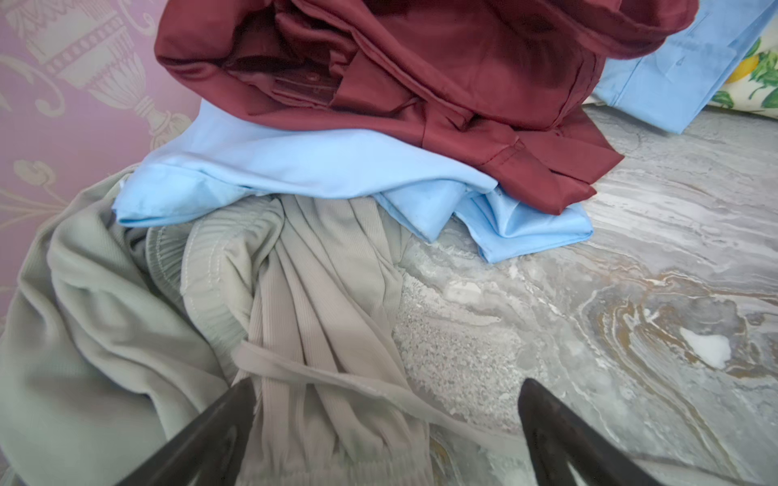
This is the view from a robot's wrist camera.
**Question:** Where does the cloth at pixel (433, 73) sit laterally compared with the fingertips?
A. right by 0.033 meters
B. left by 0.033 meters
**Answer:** A

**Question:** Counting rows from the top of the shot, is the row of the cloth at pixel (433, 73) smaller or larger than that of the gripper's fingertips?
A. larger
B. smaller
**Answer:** B

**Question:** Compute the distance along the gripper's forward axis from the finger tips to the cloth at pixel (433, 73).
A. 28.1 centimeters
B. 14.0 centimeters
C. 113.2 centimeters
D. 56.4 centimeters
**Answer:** B

